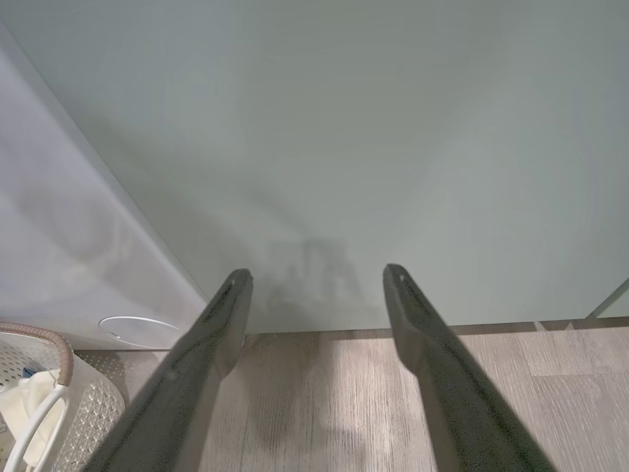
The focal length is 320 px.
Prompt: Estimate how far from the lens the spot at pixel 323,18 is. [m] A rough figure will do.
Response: 0.13 metres

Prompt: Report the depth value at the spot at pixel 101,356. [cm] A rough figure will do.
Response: 49 centimetres

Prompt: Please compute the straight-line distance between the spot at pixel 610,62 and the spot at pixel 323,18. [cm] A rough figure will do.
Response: 14 centimetres

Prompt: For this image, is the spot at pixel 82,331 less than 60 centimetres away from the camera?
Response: yes

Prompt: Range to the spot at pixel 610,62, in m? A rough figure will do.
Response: 0.14 metres

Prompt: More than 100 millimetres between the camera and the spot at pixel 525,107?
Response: yes

